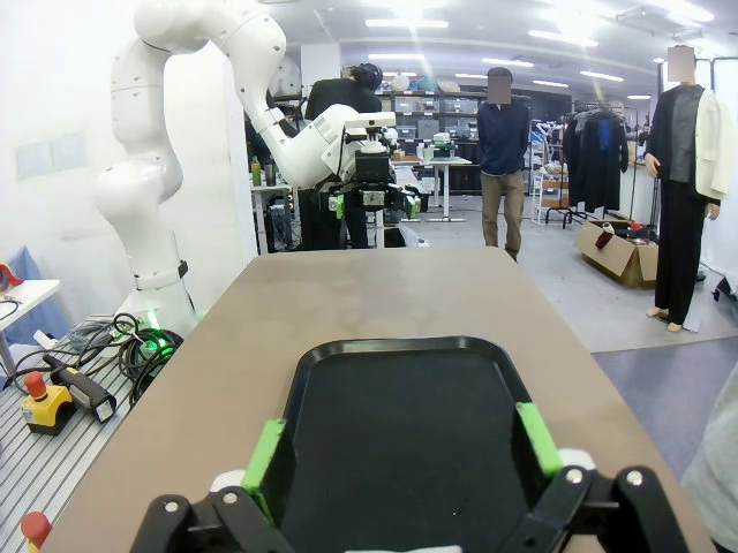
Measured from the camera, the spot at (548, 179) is 15 ft away.
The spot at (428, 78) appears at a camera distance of 17 ft.
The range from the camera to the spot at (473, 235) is 13 ft.
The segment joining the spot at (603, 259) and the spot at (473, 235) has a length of 5 ft.
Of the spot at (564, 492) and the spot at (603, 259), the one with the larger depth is the spot at (603, 259).
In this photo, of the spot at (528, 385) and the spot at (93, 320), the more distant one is the spot at (93, 320).
